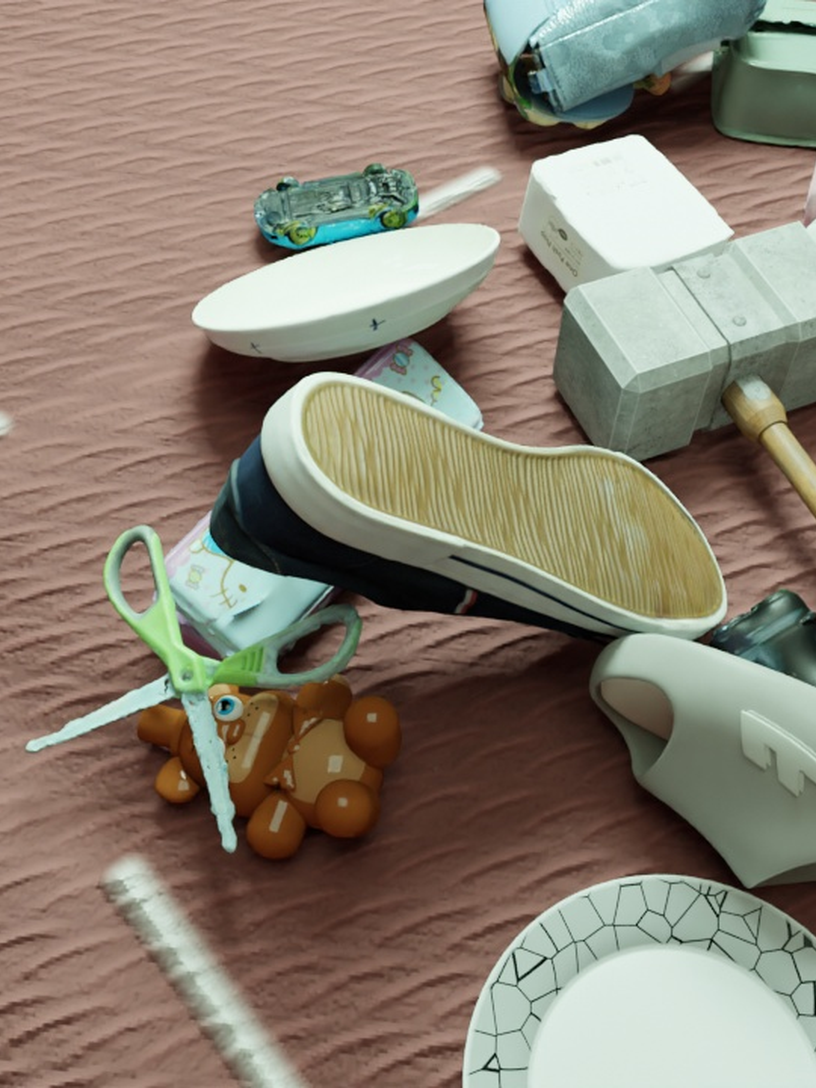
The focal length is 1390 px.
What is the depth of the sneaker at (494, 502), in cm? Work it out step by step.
Opposite edges: (230, 466), (726, 606)
Physical size across the line of sight ~ 25.4 cm
Size in pixels = sqrt((726 - 230)**2 + (606 - 466)**2) = 515 px
Distance = focal length * physical size / size in pixels = 1390 * 25.4 / 515 = 68.6 cm
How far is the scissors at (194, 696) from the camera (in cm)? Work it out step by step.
Opposite edges: (349, 605), (225, 850)
Physical size across the line of sight ~ 12.9 cm
Size in pixels = sqrt((349 - 225)**2 + (850 - 605)**2) = 275 px
Distance = focal length * physical size / size in pixels = 1390 * 12.9 / 275 = 65.2 cm
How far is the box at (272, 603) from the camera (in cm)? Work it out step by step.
Opposite edges: (186, 641), (457, 382)
Physical size across the line of sight ~ 20.3 cm
Size in pixels = sqrt((457 - 186)**2 + (641 - 382)**2) = 375 px
Distance = focal length * physical size / size in pixels = 1390 * 20.3 / 375 = 75.2 cm
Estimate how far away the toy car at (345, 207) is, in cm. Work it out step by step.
Opposite edges: (256, 222), (416, 186)
Physical size across the line of sight ~ 10.5 cm
Size in pixels = sqrt((416 - 256)**2 + (222 - 186)**2) = 164 px
Distance = focal length * physical size / size in pixels = 1390 * 10.5 / 164 = 89.0 cm
